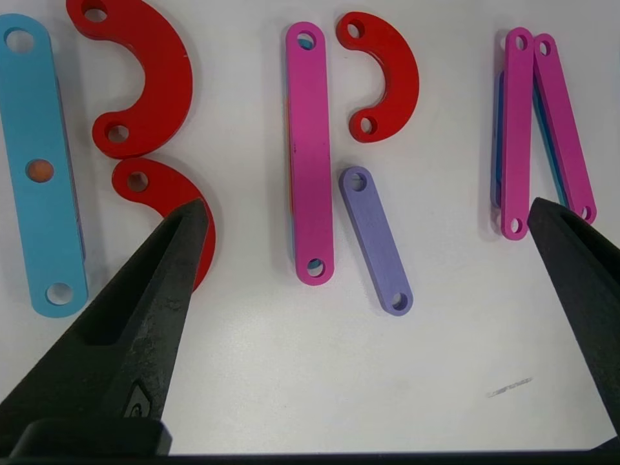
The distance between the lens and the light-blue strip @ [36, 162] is 174 millimeters.
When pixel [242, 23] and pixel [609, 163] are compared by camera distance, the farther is pixel [609, 163].
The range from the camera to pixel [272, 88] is 212 millimeters.
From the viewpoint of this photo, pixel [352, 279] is 231 millimeters away.
